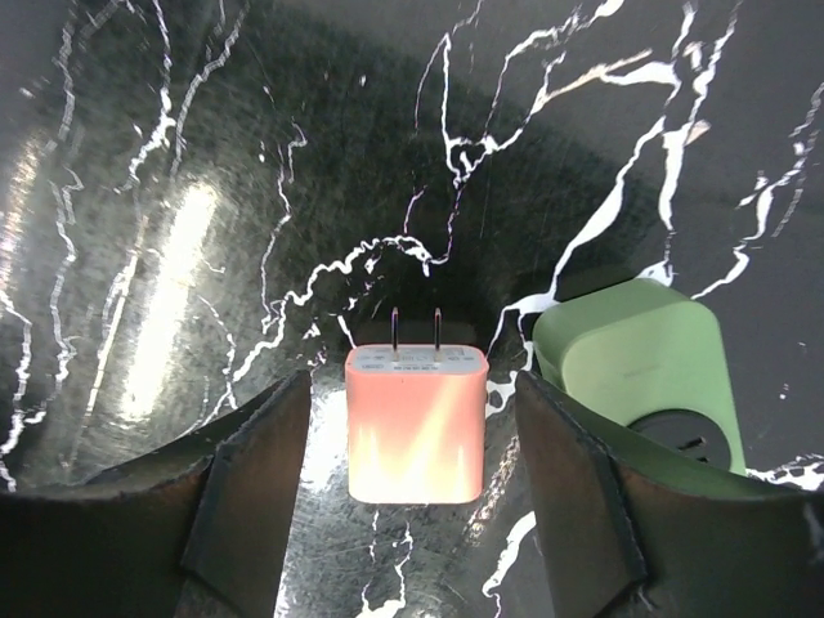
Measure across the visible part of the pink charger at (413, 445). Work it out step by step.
Physical size ≈ 4.7 cm
Edges: (412, 502), (417, 345)
Size in the image = √((417 − 412)² + (502 − 345)²) = 157 px
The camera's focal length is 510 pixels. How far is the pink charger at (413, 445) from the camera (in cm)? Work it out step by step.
Depth = focal length × physical size ÷ size in the image = 510 × 4.7 ÷ 157 = 15.3 cm
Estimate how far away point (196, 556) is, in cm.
7.1
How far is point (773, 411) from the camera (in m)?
0.174
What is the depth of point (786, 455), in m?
0.178
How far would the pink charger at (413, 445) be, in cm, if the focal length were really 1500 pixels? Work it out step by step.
Depth = focal length × physical size ÷ size in the image = 1500 × 4.7 ÷ 157 = 44.9 cm
